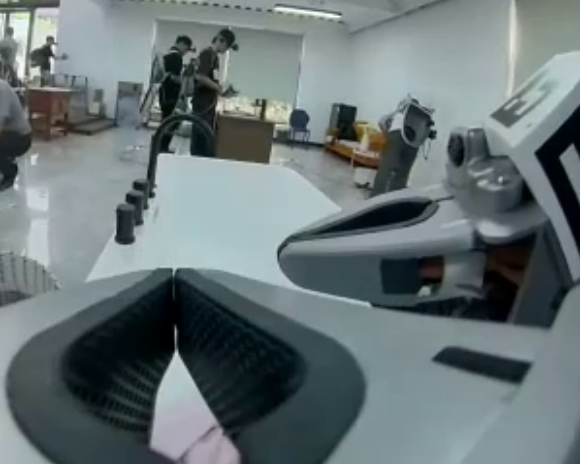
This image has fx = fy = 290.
measured depth of the point at [125, 49]	3.69 metres
estimated 3D distance, the point at [72, 255] to the point at [55, 198]	0.79 metres
measured depth of the point at [280, 138]	5.52 metres
greater camera distance (the point at [193, 24], the point at [72, 255])	the point at [193, 24]
the point at [225, 169] to the point at [125, 49] dist	4.24 metres
closer one (the point at [55, 198], the point at [225, 169])	the point at [225, 169]
depth to the point at [8, 136]	1.37 metres
